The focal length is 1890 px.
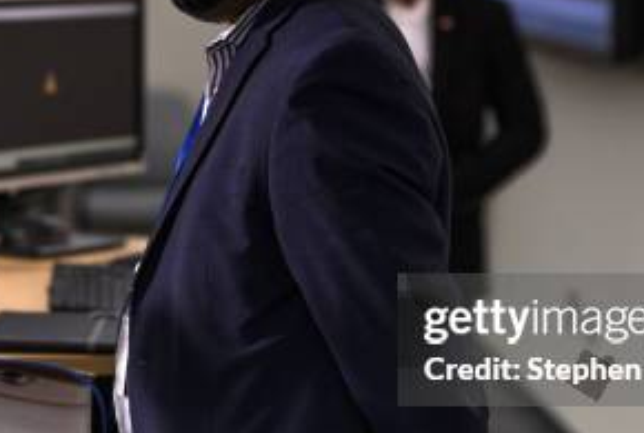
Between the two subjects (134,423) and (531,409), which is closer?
(134,423)

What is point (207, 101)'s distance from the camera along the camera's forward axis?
78.7 inches

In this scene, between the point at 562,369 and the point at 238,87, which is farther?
the point at 562,369

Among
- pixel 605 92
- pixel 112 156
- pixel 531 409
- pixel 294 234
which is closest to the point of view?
pixel 294 234

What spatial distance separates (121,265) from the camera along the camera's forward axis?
333 cm

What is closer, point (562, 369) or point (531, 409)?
point (562, 369)

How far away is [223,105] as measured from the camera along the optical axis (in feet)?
6.20

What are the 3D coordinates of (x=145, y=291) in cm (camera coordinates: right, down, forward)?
(-18, 8, 191)

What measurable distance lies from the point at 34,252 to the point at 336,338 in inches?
79.7

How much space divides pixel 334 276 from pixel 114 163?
7.54 feet

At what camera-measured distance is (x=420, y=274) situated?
1.77 meters

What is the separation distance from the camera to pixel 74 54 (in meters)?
3.88

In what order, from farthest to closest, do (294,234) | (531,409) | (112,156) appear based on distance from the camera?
(531,409) > (112,156) > (294,234)

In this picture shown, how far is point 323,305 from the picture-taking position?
1746mm

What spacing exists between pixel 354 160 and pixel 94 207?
5013 millimetres

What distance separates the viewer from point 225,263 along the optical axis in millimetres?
1814

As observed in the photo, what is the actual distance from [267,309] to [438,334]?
182mm

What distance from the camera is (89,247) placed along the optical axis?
3.74m

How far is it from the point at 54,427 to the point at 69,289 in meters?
1.22

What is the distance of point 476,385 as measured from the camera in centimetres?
192

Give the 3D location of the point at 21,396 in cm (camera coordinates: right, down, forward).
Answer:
(-32, 19, 199)

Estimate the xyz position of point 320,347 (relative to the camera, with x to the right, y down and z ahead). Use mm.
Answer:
(-1, 126, 1820)

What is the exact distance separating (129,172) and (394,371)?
7.50ft
